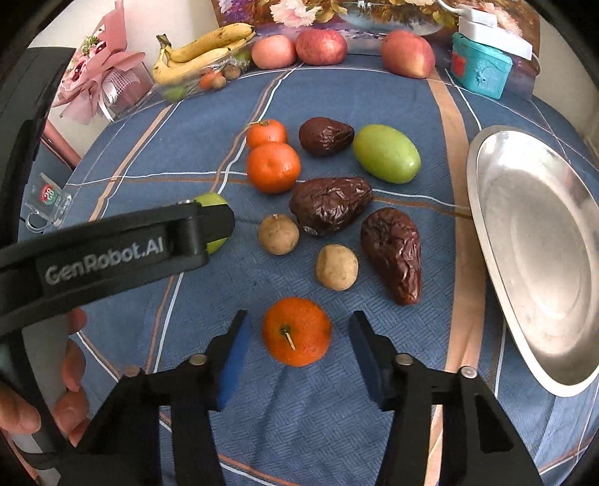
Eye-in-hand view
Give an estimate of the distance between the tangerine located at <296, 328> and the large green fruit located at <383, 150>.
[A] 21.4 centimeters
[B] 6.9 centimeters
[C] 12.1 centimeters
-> C
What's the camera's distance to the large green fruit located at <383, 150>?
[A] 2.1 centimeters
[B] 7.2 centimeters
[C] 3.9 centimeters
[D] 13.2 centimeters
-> D
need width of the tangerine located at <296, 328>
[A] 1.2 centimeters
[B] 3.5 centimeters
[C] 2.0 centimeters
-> B
